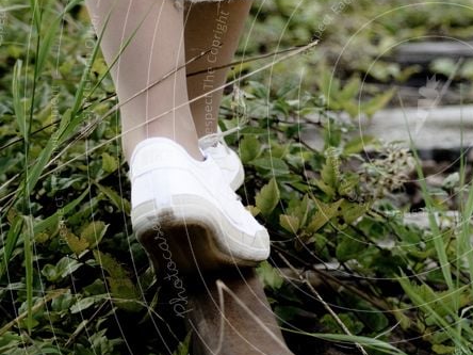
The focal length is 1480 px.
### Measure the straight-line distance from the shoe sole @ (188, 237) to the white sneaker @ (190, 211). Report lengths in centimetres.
Straight line: 2.9 centimetres.

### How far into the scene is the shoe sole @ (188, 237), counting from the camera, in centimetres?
Its depth is about 147.7 centimetres.

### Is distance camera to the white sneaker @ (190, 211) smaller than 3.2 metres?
yes

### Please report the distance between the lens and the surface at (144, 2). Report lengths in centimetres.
Close to 156.3 centimetres.

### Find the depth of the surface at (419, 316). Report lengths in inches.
Looks like 67.2 inches.

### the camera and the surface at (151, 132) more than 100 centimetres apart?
yes

